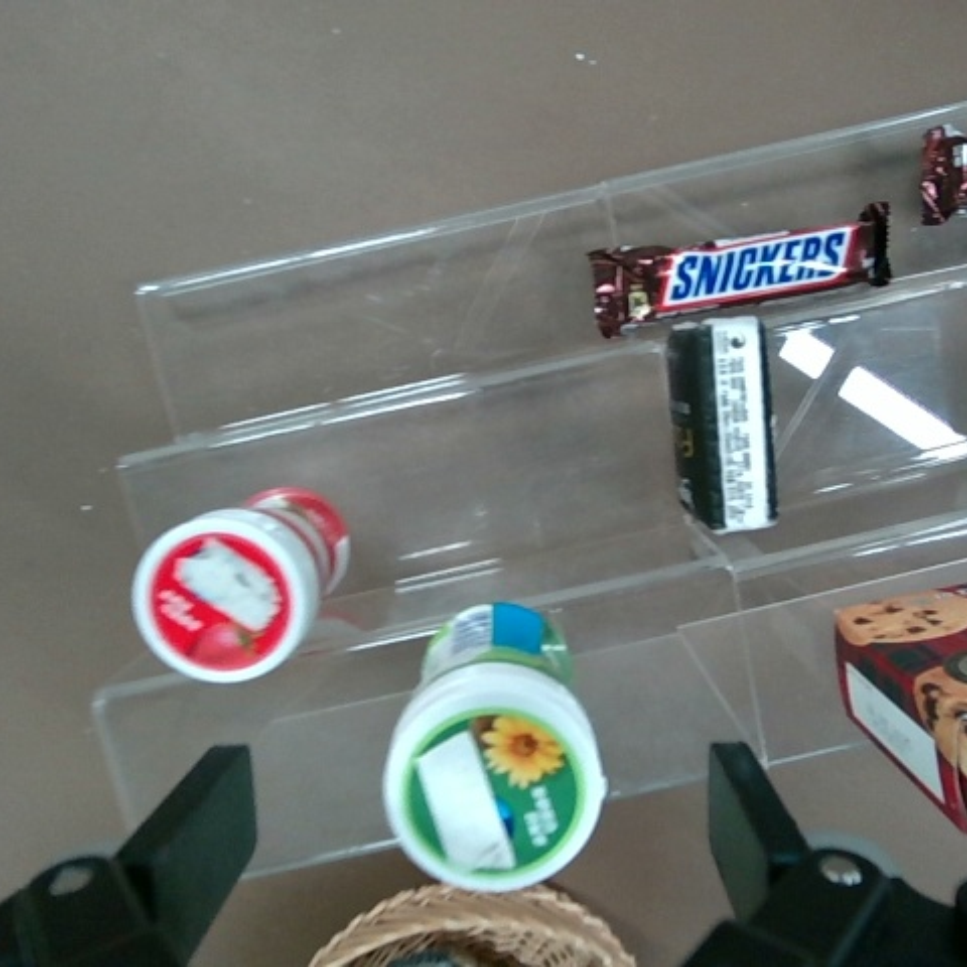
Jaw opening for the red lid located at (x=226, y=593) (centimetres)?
About 5.7 cm.
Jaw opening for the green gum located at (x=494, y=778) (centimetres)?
About 5.3 cm.
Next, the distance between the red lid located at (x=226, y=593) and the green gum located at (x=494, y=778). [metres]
About 0.110 m.
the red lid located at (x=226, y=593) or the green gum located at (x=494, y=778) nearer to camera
The green gum.
